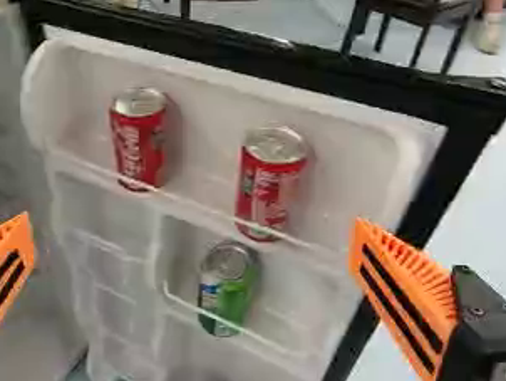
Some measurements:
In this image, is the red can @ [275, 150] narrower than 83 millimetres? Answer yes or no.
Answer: Yes
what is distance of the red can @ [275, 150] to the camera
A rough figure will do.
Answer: Approx. 342 millimetres
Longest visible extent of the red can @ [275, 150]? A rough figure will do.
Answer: Approx. 90 millimetres
